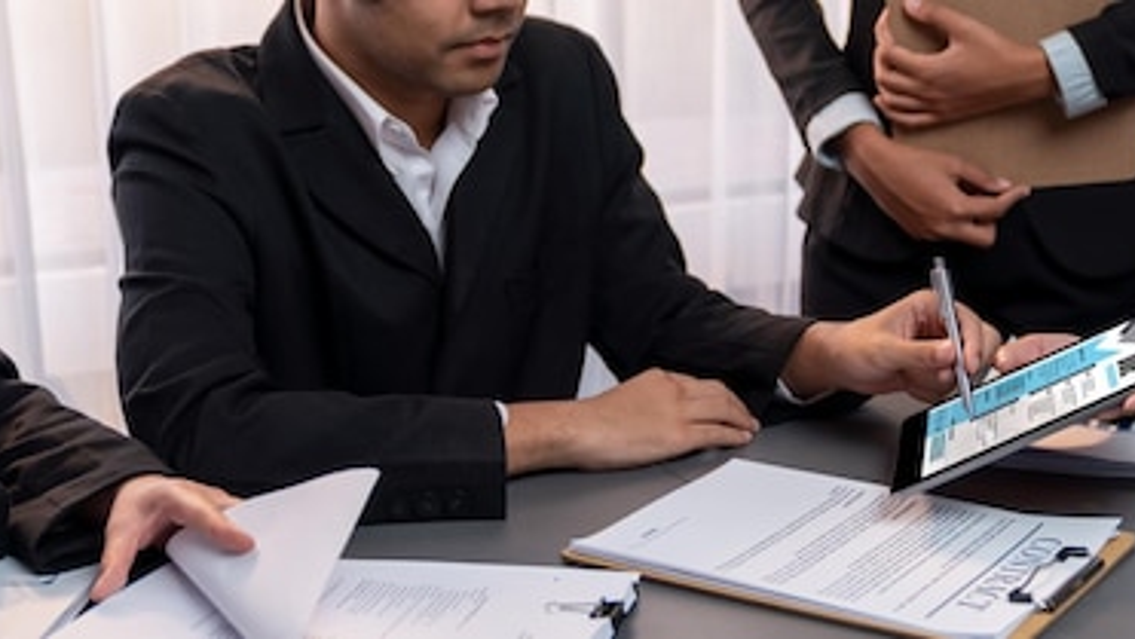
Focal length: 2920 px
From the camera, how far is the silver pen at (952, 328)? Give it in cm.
218.3

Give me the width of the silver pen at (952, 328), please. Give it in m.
0.012

